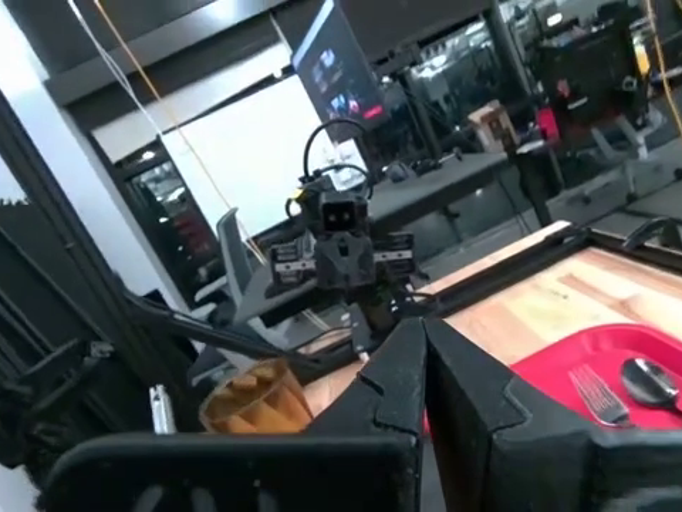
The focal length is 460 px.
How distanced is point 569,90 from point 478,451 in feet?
8.15

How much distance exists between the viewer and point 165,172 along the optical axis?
356.3cm

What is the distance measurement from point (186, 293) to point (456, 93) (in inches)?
101.04

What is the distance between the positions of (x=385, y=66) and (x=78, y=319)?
8.579ft

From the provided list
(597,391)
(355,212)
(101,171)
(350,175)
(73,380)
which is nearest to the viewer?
(597,391)

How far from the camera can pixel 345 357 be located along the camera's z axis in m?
0.76

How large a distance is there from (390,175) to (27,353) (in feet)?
7.34

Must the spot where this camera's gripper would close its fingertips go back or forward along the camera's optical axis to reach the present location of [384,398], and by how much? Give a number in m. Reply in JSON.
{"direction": "back", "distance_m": 0.041}

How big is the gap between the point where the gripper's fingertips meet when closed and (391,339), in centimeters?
2.0

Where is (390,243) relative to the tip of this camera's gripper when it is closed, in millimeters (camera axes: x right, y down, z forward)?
(46, -35, 500)

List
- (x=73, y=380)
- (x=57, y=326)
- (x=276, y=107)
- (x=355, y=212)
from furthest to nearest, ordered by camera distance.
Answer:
(x=276, y=107) > (x=57, y=326) > (x=73, y=380) > (x=355, y=212)

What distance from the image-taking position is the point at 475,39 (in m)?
3.24

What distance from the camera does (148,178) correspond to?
11.749 feet

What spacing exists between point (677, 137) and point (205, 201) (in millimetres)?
3658

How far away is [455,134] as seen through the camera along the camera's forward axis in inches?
132.44

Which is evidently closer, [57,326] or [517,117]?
[57,326]

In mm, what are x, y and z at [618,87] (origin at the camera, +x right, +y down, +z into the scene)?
(1378, -837, 2161)

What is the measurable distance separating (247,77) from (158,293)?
173.5 cm

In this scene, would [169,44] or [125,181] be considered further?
[125,181]

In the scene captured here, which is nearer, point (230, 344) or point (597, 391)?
point (597, 391)

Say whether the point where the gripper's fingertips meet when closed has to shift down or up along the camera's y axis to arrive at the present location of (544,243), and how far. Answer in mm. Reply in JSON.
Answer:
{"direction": "up", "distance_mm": 41}

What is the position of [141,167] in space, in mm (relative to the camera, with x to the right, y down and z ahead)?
(-1479, -662, 3569)

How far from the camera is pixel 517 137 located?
254.4cm

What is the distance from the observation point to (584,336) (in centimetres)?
49.0

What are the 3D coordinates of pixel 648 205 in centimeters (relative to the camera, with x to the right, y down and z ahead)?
(208.5, -34.3, 293.7)

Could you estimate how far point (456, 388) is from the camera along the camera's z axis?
0.238ft

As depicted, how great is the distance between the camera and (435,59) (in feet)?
10.74
